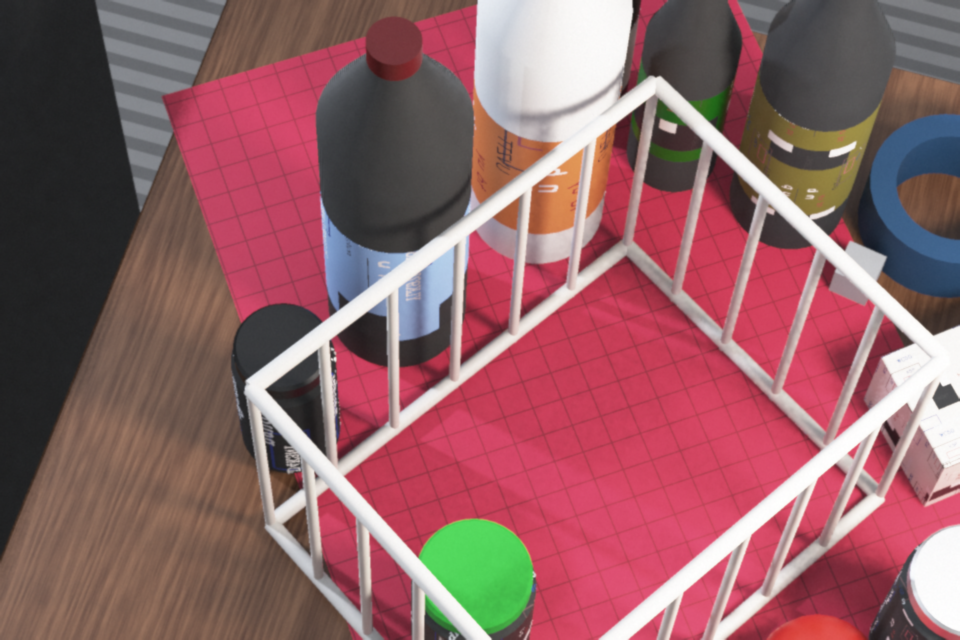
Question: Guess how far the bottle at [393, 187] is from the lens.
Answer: 1.29 meters

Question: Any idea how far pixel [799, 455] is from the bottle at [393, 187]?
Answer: 0.35 meters

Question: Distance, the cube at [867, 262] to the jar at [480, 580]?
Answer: 0.36 meters

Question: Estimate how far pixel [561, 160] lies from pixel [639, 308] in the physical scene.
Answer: 0.22 meters

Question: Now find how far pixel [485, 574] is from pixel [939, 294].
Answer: 0.39 meters

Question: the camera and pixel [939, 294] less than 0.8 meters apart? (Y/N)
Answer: N

